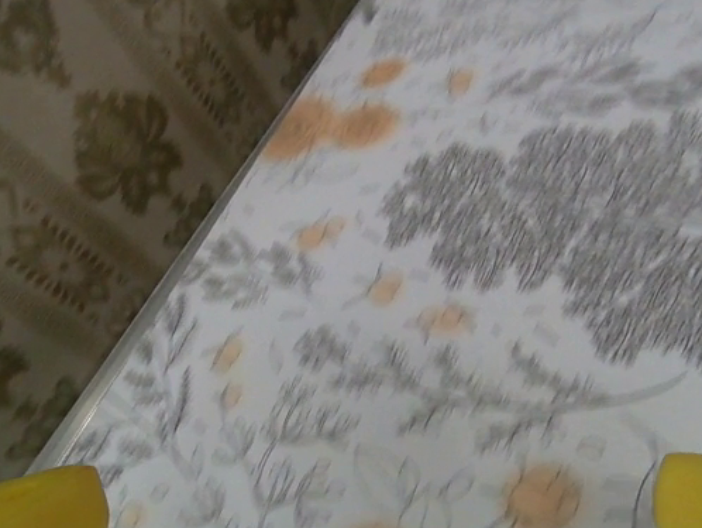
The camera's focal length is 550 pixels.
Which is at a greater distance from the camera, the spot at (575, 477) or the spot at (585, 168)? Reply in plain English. Of the spot at (575, 477) and the spot at (585, 168), the one with the larger depth is the spot at (585, 168).
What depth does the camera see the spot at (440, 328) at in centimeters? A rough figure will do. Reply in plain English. In camera coordinates, the spot at (440, 328) has a depth of 19 cm.
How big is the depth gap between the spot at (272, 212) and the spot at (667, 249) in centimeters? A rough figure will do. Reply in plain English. Measured from the camera, the spot at (272, 212) sits behind the spot at (667, 249) by 8 cm.
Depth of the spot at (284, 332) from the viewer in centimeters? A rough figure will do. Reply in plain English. The distance from the camera to the spot at (284, 332) is 22 cm.
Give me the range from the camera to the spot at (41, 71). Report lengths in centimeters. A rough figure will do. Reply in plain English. From the lens, the spot at (41, 71) is about 26 cm away.
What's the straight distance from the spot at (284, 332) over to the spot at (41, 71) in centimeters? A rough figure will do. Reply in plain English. The segment joining the spot at (284, 332) and the spot at (41, 71) has a length of 17 cm.
